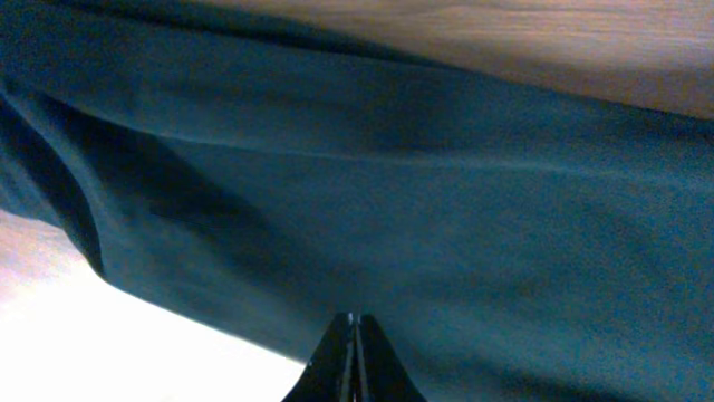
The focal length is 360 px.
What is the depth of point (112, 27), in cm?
21.2
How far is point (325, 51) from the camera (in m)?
0.170
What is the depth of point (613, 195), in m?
0.134
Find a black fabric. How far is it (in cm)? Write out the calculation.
Pixel: (283, 183)
Edge pixels: (328, 322), (391, 52)
Apparent size = √((391 - 328)² + (322 - 52)²) = 277 px
Actual size ≈ 14.0 cm
Distance = focal length · actual size / apparent size = 360 · 14.0 / 277 = 18.2 cm
